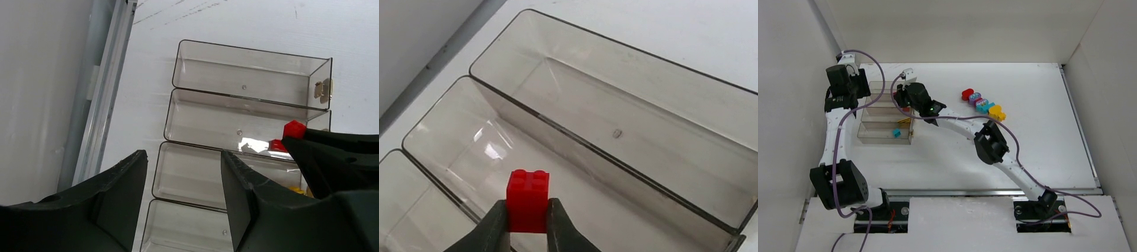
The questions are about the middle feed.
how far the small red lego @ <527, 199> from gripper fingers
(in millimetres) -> I'd put it at 15 millimeters.
